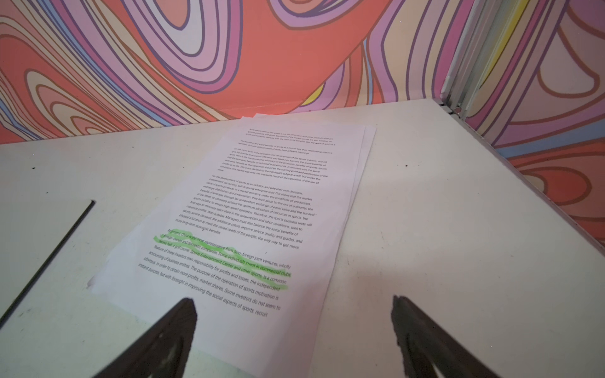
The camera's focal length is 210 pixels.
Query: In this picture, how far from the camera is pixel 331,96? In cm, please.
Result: Estimated at 39.8 centimeters.
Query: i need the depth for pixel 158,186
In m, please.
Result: 0.282 meters, roughly.
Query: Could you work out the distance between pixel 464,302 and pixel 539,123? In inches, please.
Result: The distance is about 10.5 inches.
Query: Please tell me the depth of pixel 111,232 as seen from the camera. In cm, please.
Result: It's about 23.4 centimeters away.
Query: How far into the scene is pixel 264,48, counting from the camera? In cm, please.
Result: The camera is 35.2 centimeters from pixel 264,48.
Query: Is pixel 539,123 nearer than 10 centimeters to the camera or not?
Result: No.
